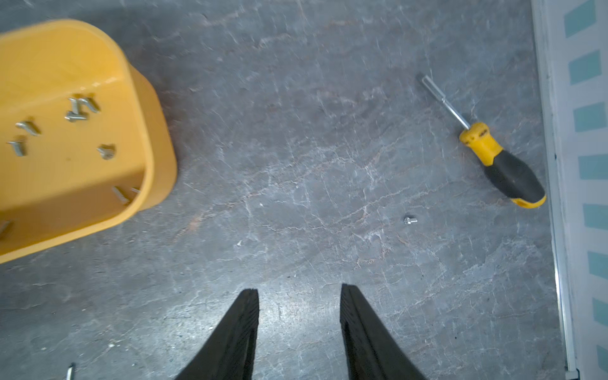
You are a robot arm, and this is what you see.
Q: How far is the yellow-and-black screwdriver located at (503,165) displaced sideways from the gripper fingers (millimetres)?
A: Right by 222 mm.
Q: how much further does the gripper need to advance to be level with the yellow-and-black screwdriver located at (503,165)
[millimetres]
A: 156 mm.
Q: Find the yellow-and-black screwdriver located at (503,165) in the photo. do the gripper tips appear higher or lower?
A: Lower.
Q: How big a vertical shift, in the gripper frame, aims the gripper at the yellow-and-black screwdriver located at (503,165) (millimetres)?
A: Up by 1 mm.
